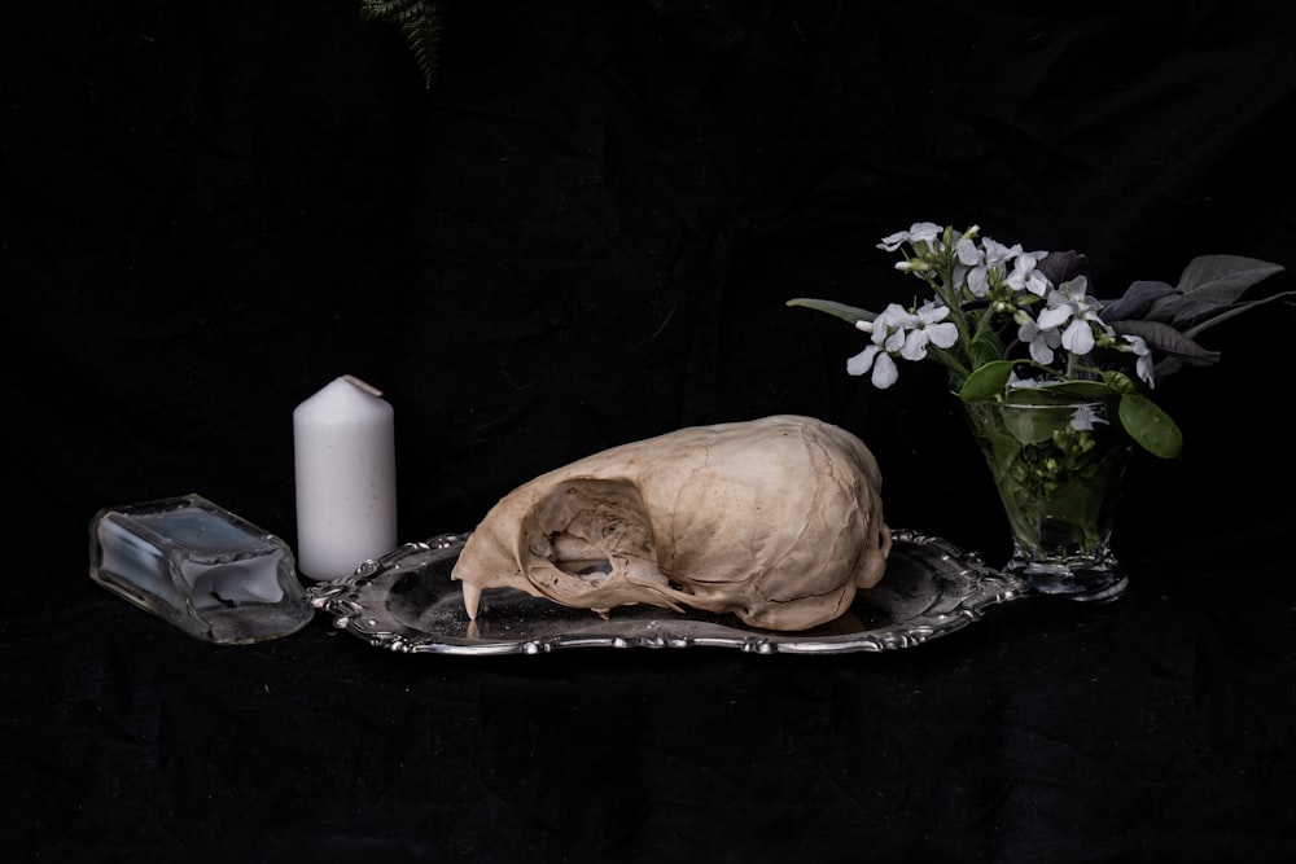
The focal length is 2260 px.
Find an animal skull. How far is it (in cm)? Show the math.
Position in the image: (694, 525)
Endpoints: (464, 548), (880, 509)
Apparent size = sqrt((880 - 464)^2 + (548 - 509)^2) = 418 px
True size: about 17.7 cm
Distance = focal length * true size / apparent size = 2260 * 17.7 / 418 = 95.7 cm
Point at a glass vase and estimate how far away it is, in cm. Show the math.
Position in the image: (1056, 490)
Endpoints: (1033, 404), (1087, 599)
Apparent size = sqrt((1087 - 1033)^2 + (599 - 404)^2) = 202 px
True size: about 8.8 cm
Distance = focal length * true size / apparent size = 2260 * 8.8 / 202 = 98.5 cm
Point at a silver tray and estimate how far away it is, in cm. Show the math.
Position in the image: (539, 623)
Endpoints: (316, 608), (1021, 592)
Apparent size = sqrt((1021 - 316)^2 + (608 - 592)^2) = 705 px
True size: about 30.6 cm
Distance = focal length * true size / apparent size = 2260 * 30.6 / 705 = 98.1 cm
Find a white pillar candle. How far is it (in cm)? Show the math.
Position in the image: (345, 479)
Endpoints: (337, 578), (347, 376)
Apparent size = sqrt((347 - 337)^2 + (578 - 376)^2) = 202 px
True size: about 9.4 cm
Distance = focal length * true size / apparent size = 2260 * 9.4 / 202 = 105.2 cm
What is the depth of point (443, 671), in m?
0.929
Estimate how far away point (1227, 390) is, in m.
1.078
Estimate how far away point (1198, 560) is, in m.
1.043
